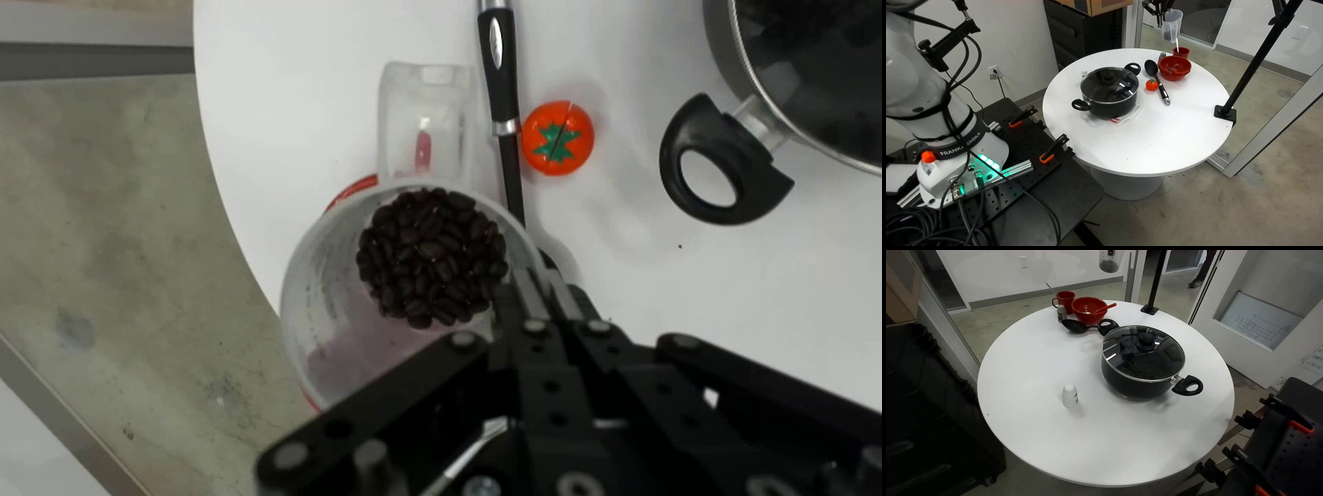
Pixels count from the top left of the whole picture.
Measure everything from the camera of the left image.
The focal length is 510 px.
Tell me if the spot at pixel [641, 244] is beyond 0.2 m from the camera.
yes
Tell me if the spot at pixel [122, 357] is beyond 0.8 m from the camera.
yes
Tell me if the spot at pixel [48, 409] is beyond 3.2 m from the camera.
no
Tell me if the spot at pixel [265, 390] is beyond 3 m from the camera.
no
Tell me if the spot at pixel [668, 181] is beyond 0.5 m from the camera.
no
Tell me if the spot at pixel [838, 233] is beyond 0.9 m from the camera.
no
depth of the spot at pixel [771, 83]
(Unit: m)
0.384 m.
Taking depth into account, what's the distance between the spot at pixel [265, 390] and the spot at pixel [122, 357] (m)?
Just about 0.643 m.
